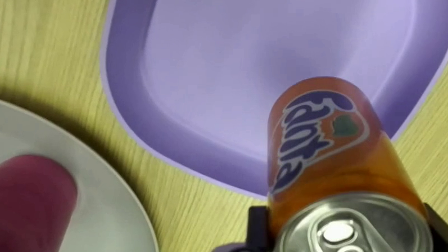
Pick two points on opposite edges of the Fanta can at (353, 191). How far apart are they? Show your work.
True size: about 4.9 cm
Opposite edges: (269, 201), (412, 185)
Size in pixels = sqrt((412 - 269)^2 + (201 - 185)^2) = 144 px
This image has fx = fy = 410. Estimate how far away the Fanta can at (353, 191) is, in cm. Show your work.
Depth = focal length * true size / size in pixels = 410 * 4.9 / 144 = 14.0 cm
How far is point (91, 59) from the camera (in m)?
0.259
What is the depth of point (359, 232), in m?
0.136
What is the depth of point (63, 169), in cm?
29.2
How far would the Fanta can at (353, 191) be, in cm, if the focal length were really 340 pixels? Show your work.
Depth = focal length * true size / size in pixels = 340 * 4.9 / 144 = 11.6 cm
